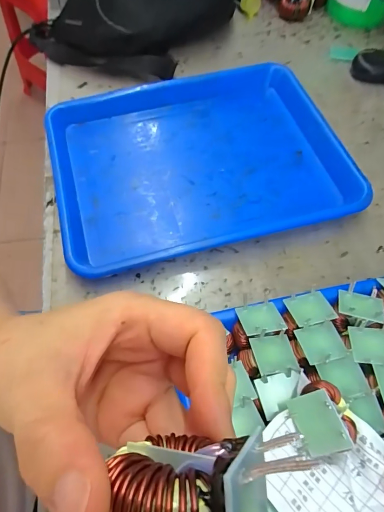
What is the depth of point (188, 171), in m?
0.383
